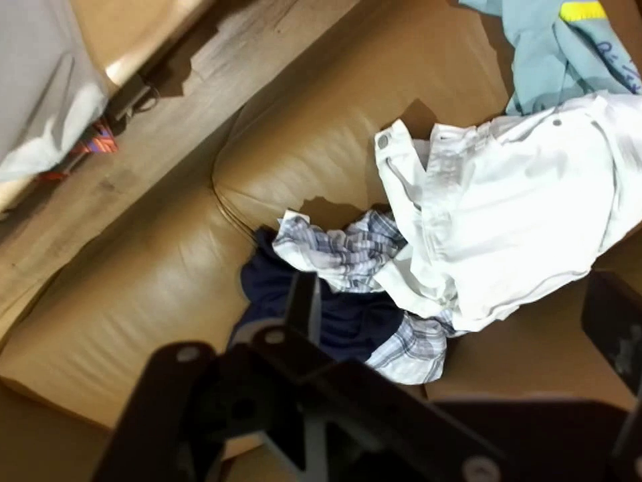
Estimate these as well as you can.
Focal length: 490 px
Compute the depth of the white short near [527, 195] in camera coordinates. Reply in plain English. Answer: About 22.1 inches from the camera.
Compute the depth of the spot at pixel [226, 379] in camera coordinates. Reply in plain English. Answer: About 4.4 inches from the camera.
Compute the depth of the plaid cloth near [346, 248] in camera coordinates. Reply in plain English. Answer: About 26.2 inches from the camera.
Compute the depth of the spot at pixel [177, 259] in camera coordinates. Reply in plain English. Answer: About 30.3 inches from the camera.
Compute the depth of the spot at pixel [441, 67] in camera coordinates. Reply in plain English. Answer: About 22.9 inches from the camera.
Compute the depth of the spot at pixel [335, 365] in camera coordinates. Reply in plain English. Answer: About 3.8 inches from the camera.
